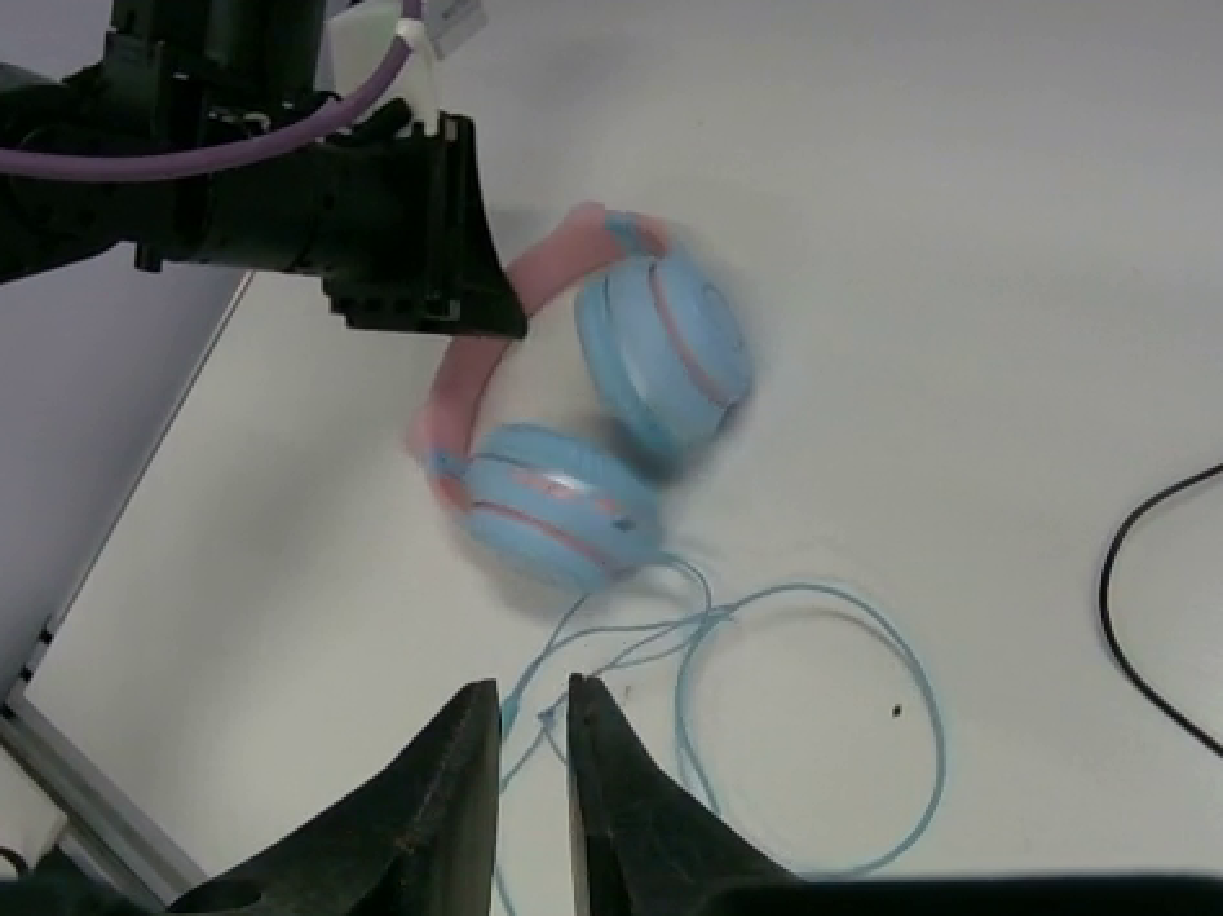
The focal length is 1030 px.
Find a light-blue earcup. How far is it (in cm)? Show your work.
Pixel: (559, 508)
Edges: (469, 463), (657, 557)
Size in the image = sqrt((657 - 469)**2 + (557 - 463)**2) = 210 px
Actual size ~ 9.3 cm
Distance from the camera = focal length * actual size / size in the image = 1030 * 9.3 / 210 = 45.6 cm
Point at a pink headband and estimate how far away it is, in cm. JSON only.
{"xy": [595, 236], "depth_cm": 53.5}
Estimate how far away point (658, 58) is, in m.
0.576
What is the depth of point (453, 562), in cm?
52.5
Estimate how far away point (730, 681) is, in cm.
42.3
